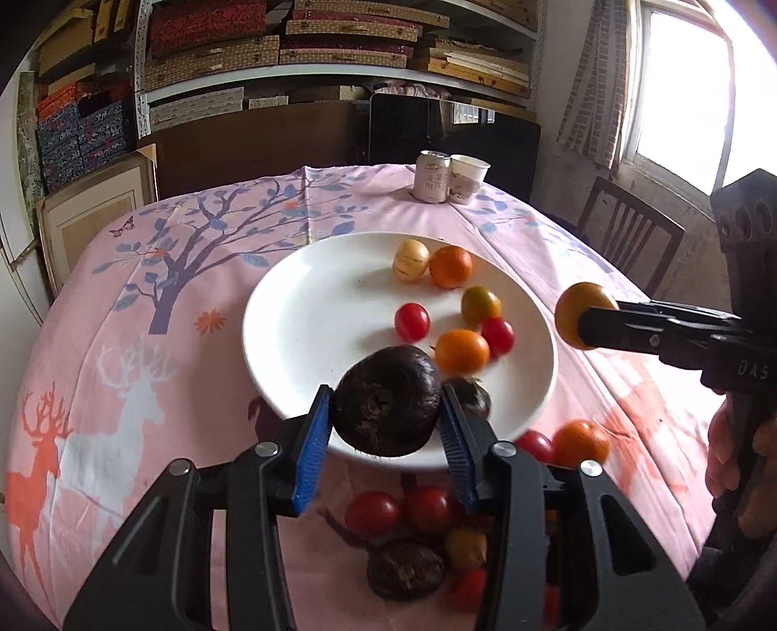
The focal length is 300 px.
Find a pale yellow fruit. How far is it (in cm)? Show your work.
Pixel: (411, 260)
Edge pixels: (408, 283), (413, 239)
Size in the image = √((413 - 408)² + (283 - 239)²) = 44 px
Physical size ≈ 4.5 cm
Distance = focal length × physical size / size in the image = 300 × 4.5 / 44 = 30.7 cm
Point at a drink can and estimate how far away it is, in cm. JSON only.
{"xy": [431, 175], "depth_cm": 47.5}
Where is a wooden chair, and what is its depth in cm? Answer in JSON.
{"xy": [627, 233], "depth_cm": 68.5}
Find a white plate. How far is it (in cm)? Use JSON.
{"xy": [301, 311], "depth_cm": 25.6}
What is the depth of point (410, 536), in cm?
13.8
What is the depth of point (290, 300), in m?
0.255
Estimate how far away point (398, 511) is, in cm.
13.9
